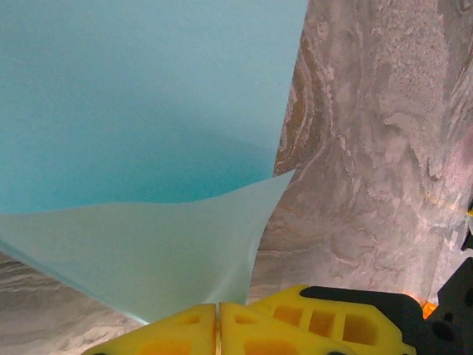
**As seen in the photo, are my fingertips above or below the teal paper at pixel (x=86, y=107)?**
In the photo, the fingertips are below the teal paper at pixel (x=86, y=107).

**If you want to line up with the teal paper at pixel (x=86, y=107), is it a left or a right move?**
Should be left.

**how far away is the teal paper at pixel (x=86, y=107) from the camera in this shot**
Its depth is about 2.7 inches.

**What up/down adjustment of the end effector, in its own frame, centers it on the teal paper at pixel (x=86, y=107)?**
It's 2.3 inches up.

